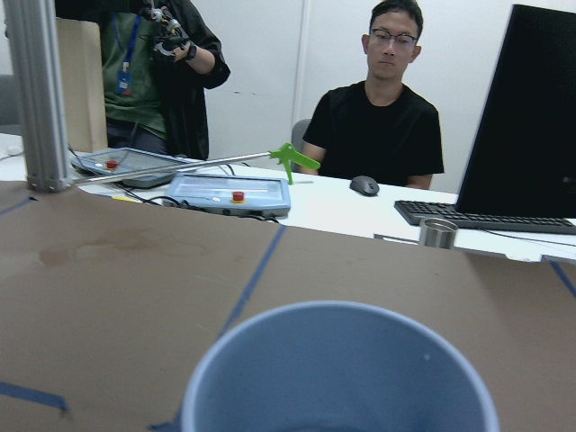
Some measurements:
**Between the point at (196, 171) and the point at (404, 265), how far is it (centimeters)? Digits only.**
75.7

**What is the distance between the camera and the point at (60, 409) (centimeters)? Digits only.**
29.8

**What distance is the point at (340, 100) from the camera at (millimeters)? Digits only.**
1520

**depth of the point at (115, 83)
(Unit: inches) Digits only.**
62.7

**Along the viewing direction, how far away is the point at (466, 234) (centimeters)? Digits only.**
97.6

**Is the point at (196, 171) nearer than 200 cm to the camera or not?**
yes

